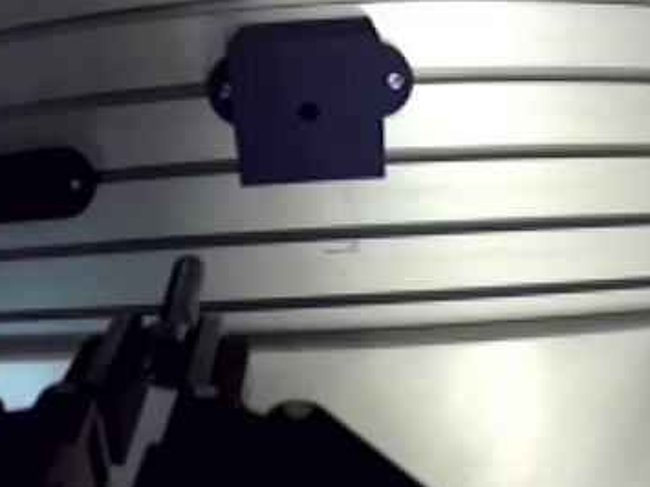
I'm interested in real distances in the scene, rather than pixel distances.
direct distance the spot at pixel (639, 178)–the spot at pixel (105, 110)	346mm
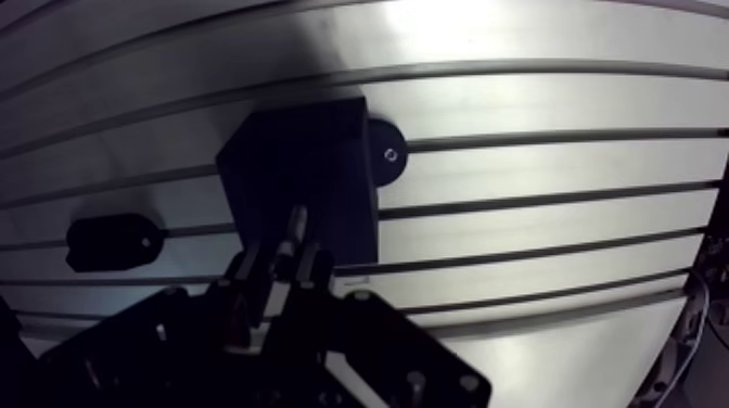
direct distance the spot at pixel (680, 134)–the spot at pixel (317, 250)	293mm
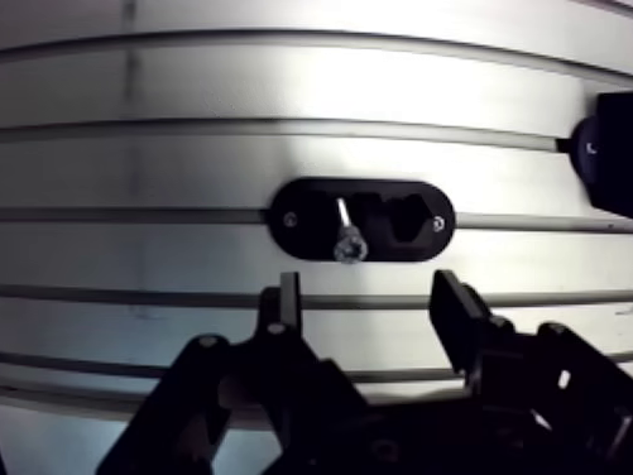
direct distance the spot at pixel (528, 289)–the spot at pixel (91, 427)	297mm
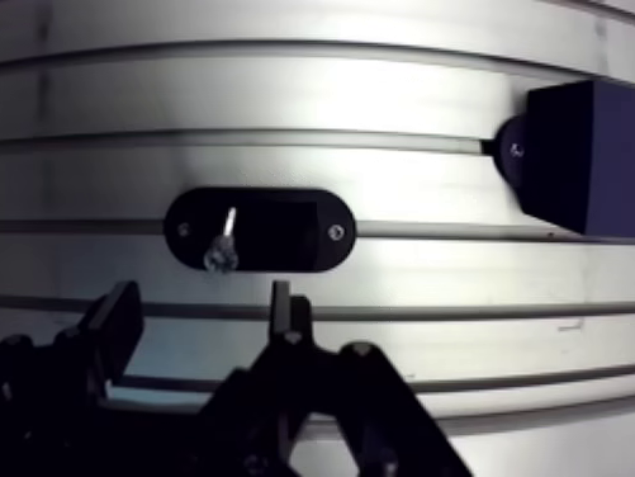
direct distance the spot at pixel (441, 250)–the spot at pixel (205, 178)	140mm
